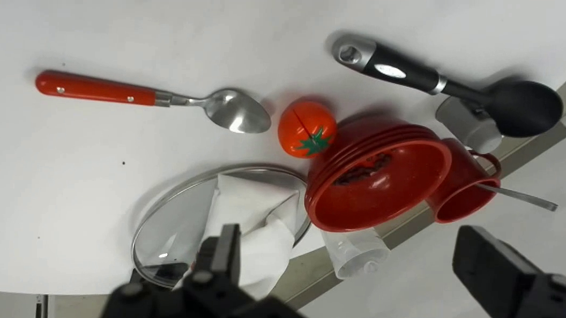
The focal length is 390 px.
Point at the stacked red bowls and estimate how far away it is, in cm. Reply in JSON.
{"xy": [395, 192], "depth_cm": 48.4}
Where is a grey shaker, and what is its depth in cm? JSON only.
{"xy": [469, 125], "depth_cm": 43.2}
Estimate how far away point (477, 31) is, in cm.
39.8
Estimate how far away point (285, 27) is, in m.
0.325
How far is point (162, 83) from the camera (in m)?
0.327
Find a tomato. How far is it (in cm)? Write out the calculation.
Position in the image: (306, 131)
Edge pixels: (305, 158), (308, 100)
Apparent span = sqrt((308 - 305)^2 + (158 - 100)^2) = 58 px
Physical span: about 5.7 cm
Depth = focal length * physical span / apparent span = 390 * 5.7 / 58 = 38.3 cm
